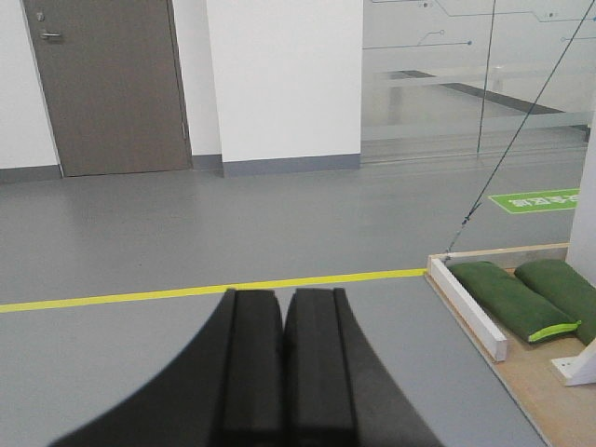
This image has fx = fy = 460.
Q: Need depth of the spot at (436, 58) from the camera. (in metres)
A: About 3.1 m
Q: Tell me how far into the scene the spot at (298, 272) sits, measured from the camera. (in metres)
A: About 1.9 m
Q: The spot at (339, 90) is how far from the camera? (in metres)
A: About 3.0 m
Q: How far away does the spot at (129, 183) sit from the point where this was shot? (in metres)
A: About 3.1 m
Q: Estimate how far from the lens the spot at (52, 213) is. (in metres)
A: About 2.7 m
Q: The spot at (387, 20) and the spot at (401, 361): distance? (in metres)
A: About 2.3 m
